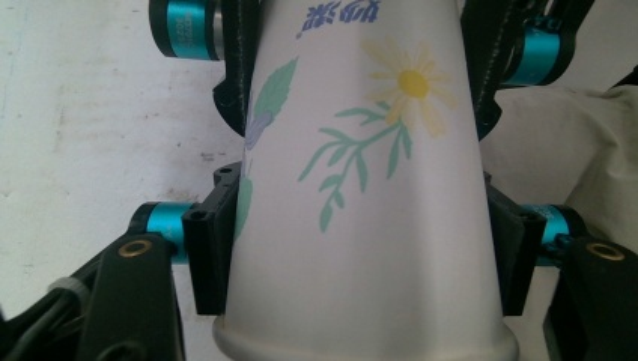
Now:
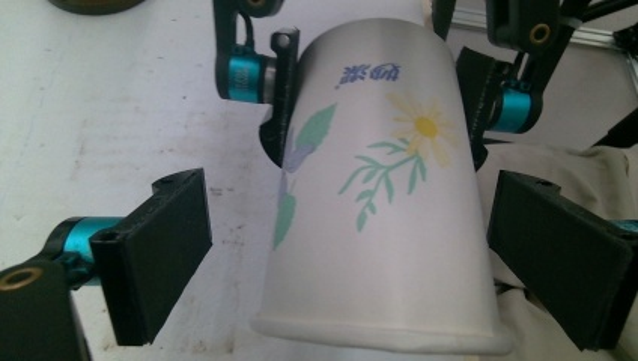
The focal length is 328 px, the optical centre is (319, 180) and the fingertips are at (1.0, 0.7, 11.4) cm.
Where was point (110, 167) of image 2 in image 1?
[94, 137]
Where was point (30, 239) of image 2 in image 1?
[22, 216]
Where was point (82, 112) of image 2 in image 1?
[56, 77]
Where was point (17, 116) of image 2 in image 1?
out of view
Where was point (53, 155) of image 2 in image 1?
[32, 127]
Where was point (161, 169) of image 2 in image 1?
[148, 135]
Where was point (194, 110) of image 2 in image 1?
[178, 69]
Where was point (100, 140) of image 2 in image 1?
[80, 108]
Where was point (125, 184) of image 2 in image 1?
[112, 154]
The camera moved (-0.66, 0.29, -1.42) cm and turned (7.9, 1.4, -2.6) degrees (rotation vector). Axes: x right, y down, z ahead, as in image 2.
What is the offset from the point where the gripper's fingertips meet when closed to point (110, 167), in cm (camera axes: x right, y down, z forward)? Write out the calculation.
Match in image 1: (94, 137)
Lens distortion: small
With the camera's turn undone = (94, 137) rotated by (-7.9, -1.4, 2.6) degrees = (86, 172)
Disparity in x = 86 - 110 = -24 px
Pixels from centre = 86 - 319 = -233 px
Depth = (focal length × move right - pixels from centre × move ahead) / disparity = (328 × (-0.66) - (-233) × (-1.42)) / (-24) = (-216.48 - 330.86) / (-24) = -547.34 / (-24) = 22.8 cm
Right of the camera ≈ -14.7 cm
Down from the camera ≈ -0.9 cm
Offset = (right, down, depth) - fingertips = (-14.7, -0.9, 22.8) - (1.0, 0.7, 11.4) = (-15.7, -1.6, 11.4) cm
Between the fingers? no
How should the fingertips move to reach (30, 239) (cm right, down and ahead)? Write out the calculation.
Match in image 1: (22, 216)
Lens distortion: small
With the camera's turn undone = (22, 216) rotated by (-7.9, -1.4, 2.6) degrees = (-2, 250)
Disparity in x = -2 - 30 = -32 px
Pixels from centre = -2 - 319 = -321 px
Depth = (focal length × move right - pixels from centre × move ahead) / disparity = (328 × (-0.66) - (-321) × (-1.42)) / (-32) = (-216.48 - 455.82) / (-32) = -672.3 / (-32) = 21.0 cm
Right of the camera ≈ -18.7 cm
Down from the camera ≈ 3.9 cm
Offset = (right, down, depth) - fingertips = (-18.7, 3.9, 21.0) - (1.0, 0.7, 11.4) = (-19.7, 3.2, 9.6) cm
Between the fingers? no
